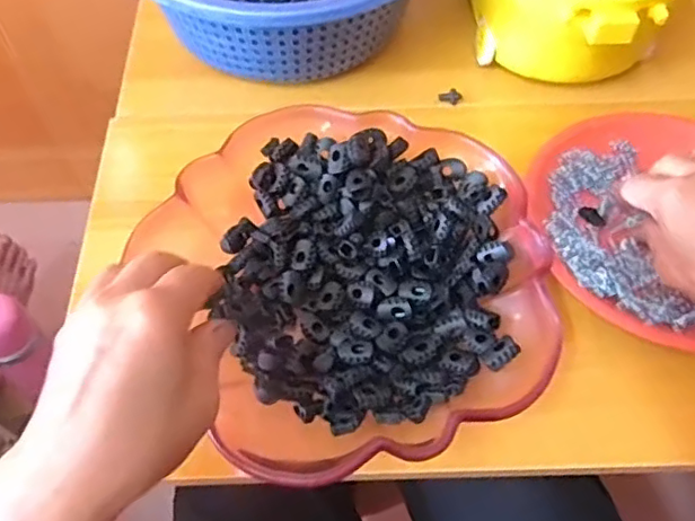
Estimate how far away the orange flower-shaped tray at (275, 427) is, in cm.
41.7
